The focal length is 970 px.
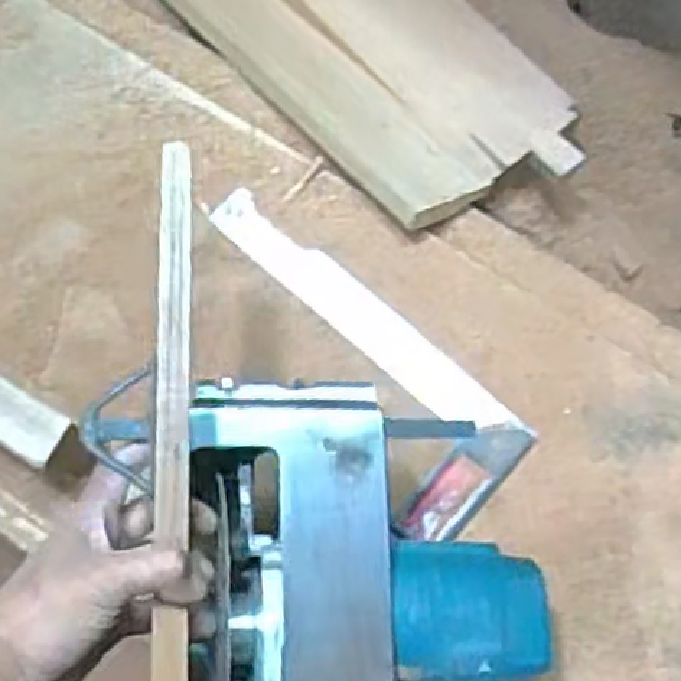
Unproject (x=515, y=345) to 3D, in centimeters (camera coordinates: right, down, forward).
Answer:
(13.7, 0.3, 77.0)

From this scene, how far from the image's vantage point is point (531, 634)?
0.597 metres

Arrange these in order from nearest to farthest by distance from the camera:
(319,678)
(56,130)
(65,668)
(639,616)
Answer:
(65,668)
(319,678)
(639,616)
(56,130)

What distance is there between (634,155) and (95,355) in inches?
22.52

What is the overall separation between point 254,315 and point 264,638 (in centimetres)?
26.9

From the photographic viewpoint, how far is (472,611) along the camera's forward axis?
1.938 ft

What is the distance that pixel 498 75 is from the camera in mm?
863

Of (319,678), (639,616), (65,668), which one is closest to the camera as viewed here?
(65,668)

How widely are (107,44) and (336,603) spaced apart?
0.519 metres

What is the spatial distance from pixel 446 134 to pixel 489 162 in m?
0.044

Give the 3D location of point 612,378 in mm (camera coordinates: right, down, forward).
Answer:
(210, 29, 766)

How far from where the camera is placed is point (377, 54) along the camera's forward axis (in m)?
0.853

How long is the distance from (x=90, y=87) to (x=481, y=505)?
467mm

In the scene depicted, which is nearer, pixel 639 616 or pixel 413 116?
pixel 639 616

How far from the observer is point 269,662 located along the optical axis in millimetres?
558

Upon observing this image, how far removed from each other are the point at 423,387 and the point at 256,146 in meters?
0.240

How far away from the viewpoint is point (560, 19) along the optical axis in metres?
0.981

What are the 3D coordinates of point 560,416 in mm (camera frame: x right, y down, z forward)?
(167, 57, 755)

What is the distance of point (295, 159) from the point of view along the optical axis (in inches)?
31.25

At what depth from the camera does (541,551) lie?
28.80 inches

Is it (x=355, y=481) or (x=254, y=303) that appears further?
(x=254, y=303)

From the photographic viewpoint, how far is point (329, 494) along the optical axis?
578mm

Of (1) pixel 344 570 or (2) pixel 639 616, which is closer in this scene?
(1) pixel 344 570
